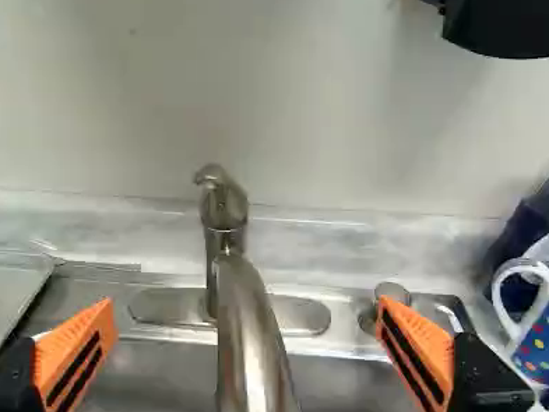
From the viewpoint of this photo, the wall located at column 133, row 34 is 12.9 inches away.
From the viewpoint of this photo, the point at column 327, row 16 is 12.7 inches away.
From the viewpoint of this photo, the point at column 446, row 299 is 18.4 inches away.
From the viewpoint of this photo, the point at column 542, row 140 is 15.7 inches away.
